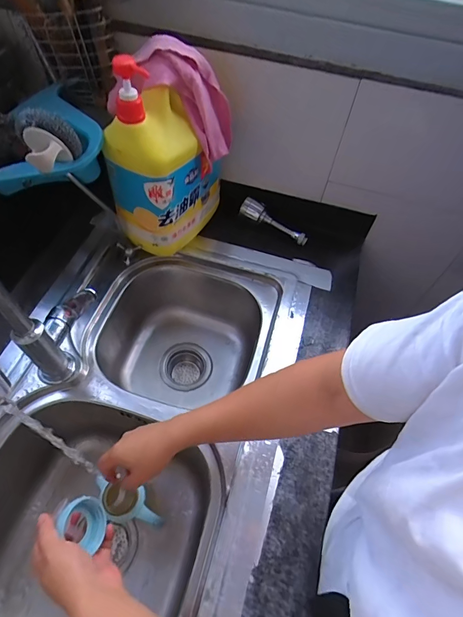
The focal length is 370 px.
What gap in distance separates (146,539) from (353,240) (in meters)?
0.696

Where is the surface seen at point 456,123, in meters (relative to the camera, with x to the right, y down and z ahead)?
(0.348, -0.285, 0.568)

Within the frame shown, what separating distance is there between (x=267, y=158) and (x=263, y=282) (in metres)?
0.342

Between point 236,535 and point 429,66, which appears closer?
point 236,535

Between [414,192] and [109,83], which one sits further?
[414,192]

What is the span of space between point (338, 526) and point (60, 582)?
31.3 cm

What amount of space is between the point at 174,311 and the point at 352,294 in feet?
1.239

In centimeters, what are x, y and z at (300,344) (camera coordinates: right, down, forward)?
(11.8, 6.1, 63.1)

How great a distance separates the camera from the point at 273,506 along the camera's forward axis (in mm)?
491

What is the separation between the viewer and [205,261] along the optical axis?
73.1 cm

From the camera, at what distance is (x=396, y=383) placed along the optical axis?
0.297 metres

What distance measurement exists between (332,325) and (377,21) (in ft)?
1.448

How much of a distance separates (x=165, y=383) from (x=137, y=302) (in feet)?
0.597

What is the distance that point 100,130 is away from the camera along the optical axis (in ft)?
1.756

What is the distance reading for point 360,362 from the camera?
0.339 metres

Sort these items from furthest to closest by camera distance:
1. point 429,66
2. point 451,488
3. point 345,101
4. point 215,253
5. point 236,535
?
point 215,253
point 345,101
point 429,66
point 236,535
point 451,488

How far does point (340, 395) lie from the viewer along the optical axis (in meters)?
0.385

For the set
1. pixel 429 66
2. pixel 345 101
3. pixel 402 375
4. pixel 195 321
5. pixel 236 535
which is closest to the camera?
pixel 402 375

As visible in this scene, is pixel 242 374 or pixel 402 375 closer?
pixel 402 375

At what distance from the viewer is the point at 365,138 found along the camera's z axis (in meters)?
0.693

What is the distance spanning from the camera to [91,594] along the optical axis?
1.132ft

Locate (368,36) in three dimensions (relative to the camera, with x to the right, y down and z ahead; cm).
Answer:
(19.3, -38.6, 52.1)

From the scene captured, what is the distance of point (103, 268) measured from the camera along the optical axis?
27.93 inches
